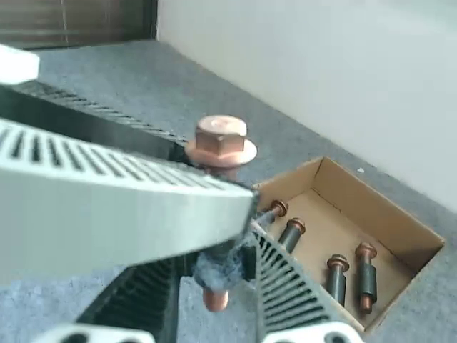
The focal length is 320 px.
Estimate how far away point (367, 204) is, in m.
0.358
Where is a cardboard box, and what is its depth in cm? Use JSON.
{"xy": [343, 212], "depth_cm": 38.6}
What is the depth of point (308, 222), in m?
0.367
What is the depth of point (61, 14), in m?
0.607
